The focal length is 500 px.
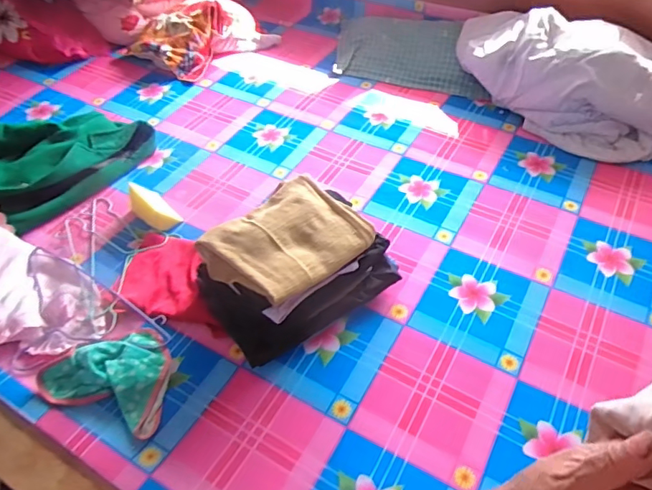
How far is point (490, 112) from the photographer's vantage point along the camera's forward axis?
4.889 feet

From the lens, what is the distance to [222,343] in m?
1.015

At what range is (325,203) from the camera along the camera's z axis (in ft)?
3.287

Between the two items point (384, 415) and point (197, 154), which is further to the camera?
point (197, 154)

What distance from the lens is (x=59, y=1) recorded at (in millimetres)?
1688

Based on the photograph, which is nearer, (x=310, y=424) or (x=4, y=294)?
(x=310, y=424)

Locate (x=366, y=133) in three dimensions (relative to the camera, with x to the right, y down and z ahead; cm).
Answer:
(11.4, -31.6, 142.4)

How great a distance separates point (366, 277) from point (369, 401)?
0.248 metres

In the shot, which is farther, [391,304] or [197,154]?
[197,154]

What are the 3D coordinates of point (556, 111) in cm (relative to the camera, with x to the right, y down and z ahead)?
(62.2, -35.8, 134.5)

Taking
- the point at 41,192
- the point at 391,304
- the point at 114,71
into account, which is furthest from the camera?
the point at 114,71

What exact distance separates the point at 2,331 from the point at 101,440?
337mm

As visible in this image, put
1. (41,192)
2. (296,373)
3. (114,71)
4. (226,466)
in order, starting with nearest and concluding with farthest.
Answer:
1. (226,466)
2. (296,373)
3. (41,192)
4. (114,71)

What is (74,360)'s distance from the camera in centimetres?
95.2

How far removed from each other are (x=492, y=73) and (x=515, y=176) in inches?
14.34

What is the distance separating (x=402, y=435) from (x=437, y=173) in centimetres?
70.1

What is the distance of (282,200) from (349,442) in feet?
1.546

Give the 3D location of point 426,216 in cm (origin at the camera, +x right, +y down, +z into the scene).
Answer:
(24.7, -7.0, 122.7)

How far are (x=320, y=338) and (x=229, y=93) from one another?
2.979 ft

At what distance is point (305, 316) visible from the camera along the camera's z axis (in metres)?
0.983

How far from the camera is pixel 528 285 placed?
108.4 cm

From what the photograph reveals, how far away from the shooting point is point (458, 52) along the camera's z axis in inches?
62.04

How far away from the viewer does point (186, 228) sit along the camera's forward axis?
4.039ft
